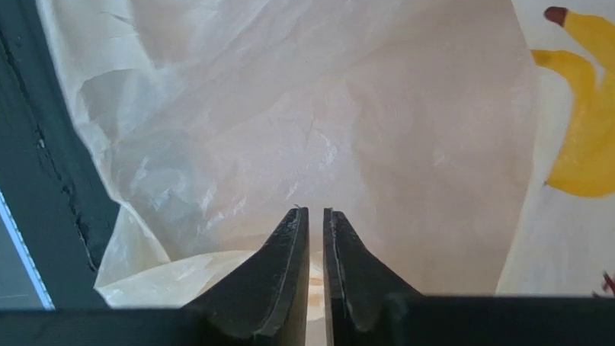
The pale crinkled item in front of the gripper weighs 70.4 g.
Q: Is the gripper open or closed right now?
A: The gripper looks almost closed, with only a narrow gap between its fingertips.
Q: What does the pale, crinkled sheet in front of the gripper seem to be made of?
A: Thin plastic or waxy paper
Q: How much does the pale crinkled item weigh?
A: 70.4 g
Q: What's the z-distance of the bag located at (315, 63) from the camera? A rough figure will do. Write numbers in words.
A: twenty-six centimetres
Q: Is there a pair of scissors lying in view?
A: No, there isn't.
